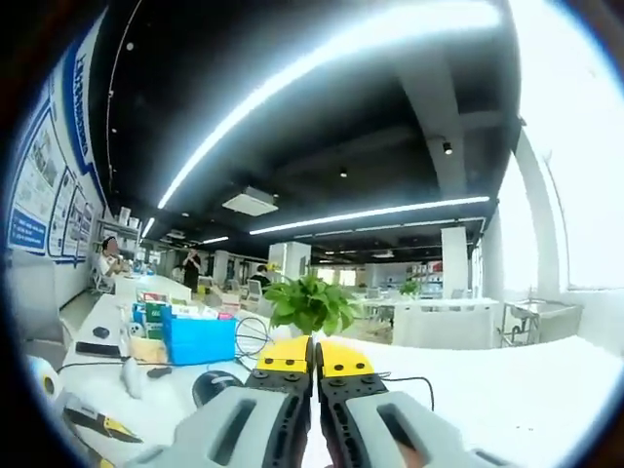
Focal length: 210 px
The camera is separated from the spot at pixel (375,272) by 504.7 cm.
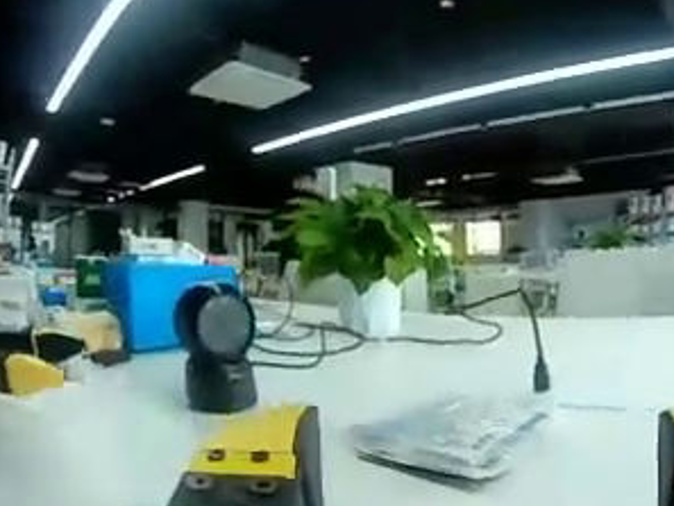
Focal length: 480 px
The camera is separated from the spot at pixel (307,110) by 502.6 cm.
